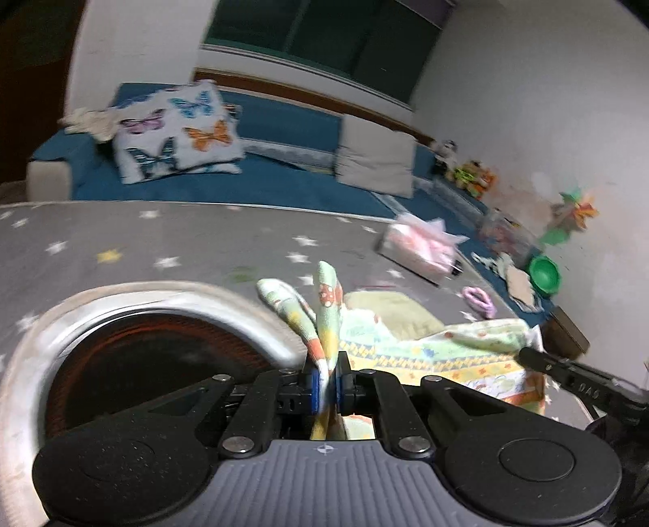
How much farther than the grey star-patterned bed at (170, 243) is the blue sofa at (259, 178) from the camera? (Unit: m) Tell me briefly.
Estimated 1.07 meters.
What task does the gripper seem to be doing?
Handling or folding printed cloth
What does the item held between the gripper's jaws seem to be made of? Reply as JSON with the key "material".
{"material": "fabric"}
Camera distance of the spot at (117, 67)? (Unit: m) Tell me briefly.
Around 1.02 meters.
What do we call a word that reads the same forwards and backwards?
A word that reads the same both ways is called a palindrome.
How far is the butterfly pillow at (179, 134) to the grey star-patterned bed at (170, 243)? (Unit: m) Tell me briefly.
Roughly 1.09 meters.
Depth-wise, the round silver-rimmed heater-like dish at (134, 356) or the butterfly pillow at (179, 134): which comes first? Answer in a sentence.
That's the round silver-rimmed heater-like dish.
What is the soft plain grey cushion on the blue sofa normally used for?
It is used to support or comfort someone sitting or lying on the sofa.
